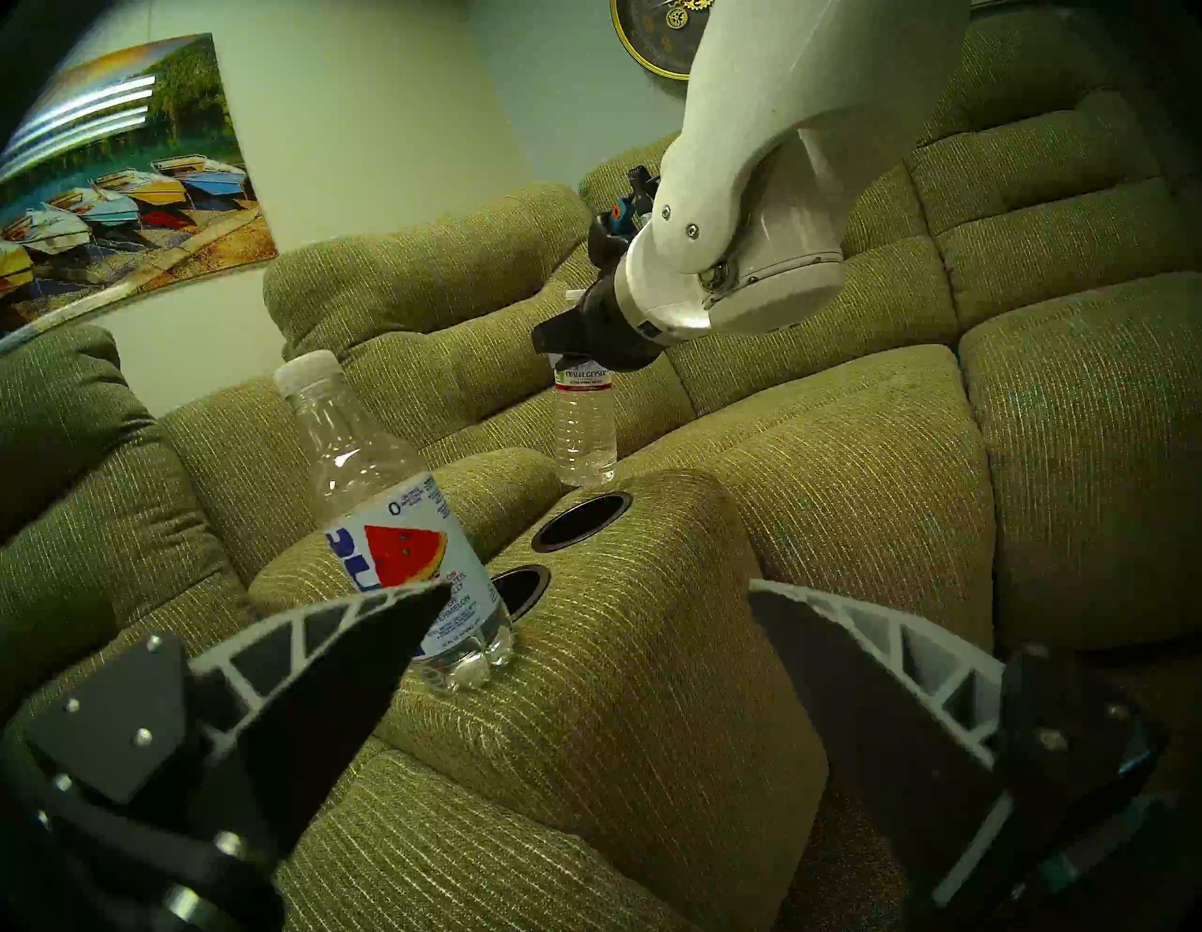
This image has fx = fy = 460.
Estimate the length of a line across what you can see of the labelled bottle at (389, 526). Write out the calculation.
Physical size ≈ 21.0 cm
Endpoints: (294, 359), (480, 685)
Size in pixels = √((480 - 294)² + (685 - 359)²) = 375 px
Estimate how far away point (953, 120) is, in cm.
74.8
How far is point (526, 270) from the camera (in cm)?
96.7
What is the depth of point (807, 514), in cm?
46.8
